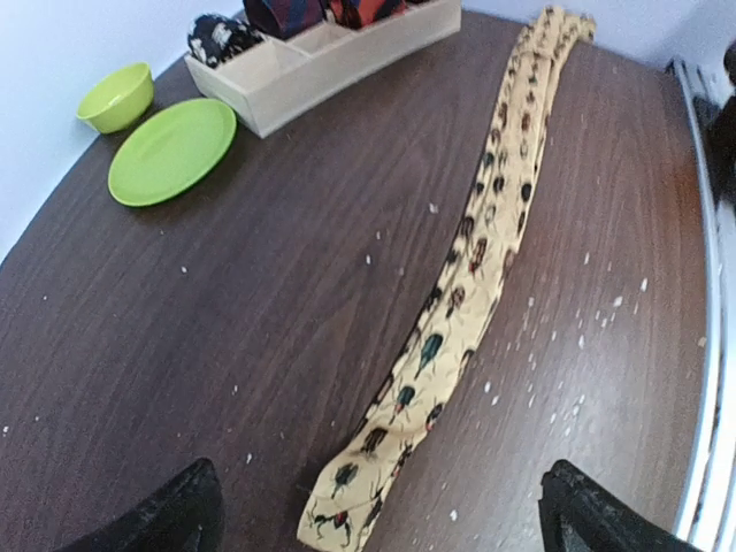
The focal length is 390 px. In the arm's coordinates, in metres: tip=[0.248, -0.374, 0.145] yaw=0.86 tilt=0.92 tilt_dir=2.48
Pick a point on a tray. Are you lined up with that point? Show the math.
Tray: pixel (322, 63)
Where the gripper would land if lowered straight down: (397, 483)
Error right in the picture ≈ -0.065 m
Error up in the picture ≈ 0.354 m
Picture right, in the arm's axes = (cos(yaw), sin(yaw)) = (cos(0.86), sin(0.86)) = (0.652, 0.758)
Picture up, in the arm's axes = (-sin(yaw), cos(yaw)) = (-0.758, 0.652)
Move = error right × picture right + error up × picture up = -0.065 × (0.652, 0.758) + 0.354 × (-0.758, 0.652) = (-0.311, 0.182) m
Target = tip + move = (0.248, -0.374) + (-0.311, 0.182) = (-0.063, -0.192) m
Distance to move = √((-0.311)² + 0.182²) = 0.360 m
Lined up (within 0.02 m)? 0.360 ≥ 0.02, so no
